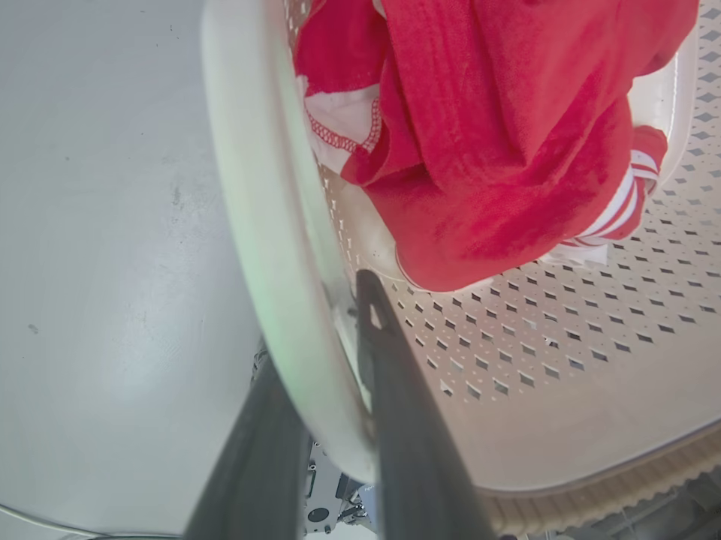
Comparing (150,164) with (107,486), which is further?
(107,486)

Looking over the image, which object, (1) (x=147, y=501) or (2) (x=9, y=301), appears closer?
(2) (x=9, y=301)

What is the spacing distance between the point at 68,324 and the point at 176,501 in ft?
1.090

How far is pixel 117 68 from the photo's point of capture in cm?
37.2

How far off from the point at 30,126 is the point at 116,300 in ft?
0.712

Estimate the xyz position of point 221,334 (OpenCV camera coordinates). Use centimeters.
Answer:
(-18.8, 8.8, 49.6)

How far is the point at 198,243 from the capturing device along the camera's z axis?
0.448m

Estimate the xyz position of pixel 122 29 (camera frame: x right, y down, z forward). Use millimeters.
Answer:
(-250, -253, 361)

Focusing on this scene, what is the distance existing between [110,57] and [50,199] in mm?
176

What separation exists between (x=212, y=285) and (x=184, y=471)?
1.020ft

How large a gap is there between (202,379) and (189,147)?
12.18 inches

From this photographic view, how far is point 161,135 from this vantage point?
15.72 inches

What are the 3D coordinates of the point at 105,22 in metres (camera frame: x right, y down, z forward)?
(-0.266, -0.259, 0.356)

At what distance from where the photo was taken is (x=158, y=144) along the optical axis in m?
0.401

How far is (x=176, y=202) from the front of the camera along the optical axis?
0.426m

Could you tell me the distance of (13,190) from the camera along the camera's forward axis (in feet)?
1.286

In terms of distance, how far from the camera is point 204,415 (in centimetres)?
52.6

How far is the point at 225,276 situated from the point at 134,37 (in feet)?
0.926

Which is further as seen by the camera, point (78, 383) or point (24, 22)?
point (78, 383)

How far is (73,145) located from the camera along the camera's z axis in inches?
15.24

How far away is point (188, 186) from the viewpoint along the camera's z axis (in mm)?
423
